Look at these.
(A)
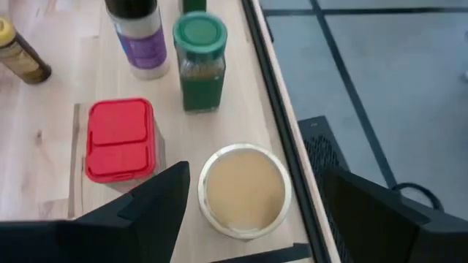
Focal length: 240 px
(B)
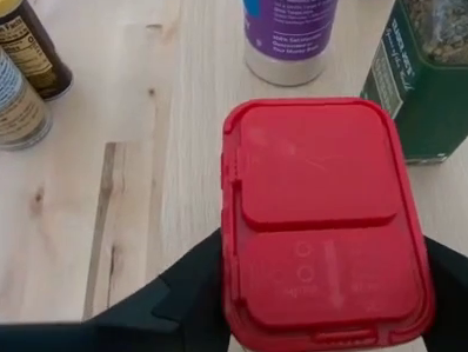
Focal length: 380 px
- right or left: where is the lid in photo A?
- left
